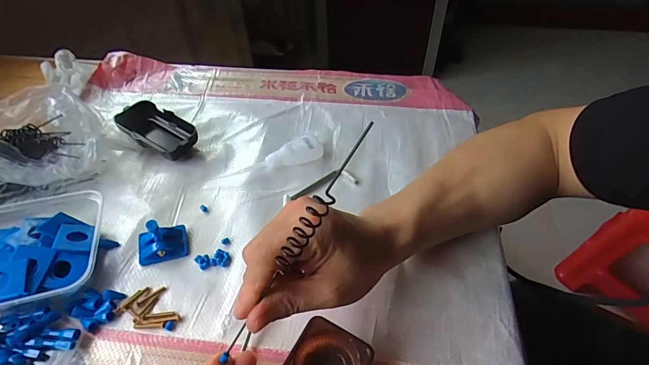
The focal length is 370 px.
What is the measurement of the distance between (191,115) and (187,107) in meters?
0.029

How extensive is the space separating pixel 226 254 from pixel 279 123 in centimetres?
19.8

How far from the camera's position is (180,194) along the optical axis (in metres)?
0.411

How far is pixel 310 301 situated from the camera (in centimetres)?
24.6

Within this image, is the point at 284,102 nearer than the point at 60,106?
No

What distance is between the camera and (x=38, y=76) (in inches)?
22.24

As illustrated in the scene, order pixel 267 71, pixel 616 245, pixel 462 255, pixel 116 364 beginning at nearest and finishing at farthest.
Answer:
pixel 116 364
pixel 462 255
pixel 267 71
pixel 616 245

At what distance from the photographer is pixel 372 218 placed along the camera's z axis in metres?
0.300

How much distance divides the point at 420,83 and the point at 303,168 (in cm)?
23.8

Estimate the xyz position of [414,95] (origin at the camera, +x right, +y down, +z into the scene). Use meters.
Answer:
(0.128, -0.123, 0.529)

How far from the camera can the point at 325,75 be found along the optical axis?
0.560m

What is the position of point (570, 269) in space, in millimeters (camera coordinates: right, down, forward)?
(766, 271, 1169)

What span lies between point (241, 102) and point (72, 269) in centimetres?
29.0

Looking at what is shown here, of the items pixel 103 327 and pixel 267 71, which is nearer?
pixel 103 327

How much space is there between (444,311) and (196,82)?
1.489 ft

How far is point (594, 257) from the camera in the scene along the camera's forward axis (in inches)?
43.60

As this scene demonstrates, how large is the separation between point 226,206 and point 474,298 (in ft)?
0.843

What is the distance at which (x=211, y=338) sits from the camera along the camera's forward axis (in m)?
0.307

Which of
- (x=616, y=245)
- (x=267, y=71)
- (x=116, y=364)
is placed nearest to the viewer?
(x=116, y=364)

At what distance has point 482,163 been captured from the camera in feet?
1.157

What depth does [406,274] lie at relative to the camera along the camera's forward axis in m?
0.337

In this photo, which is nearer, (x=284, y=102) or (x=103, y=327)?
(x=103, y=327)

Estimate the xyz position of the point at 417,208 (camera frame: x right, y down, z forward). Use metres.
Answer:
(0.076, 0.021, 0.306)
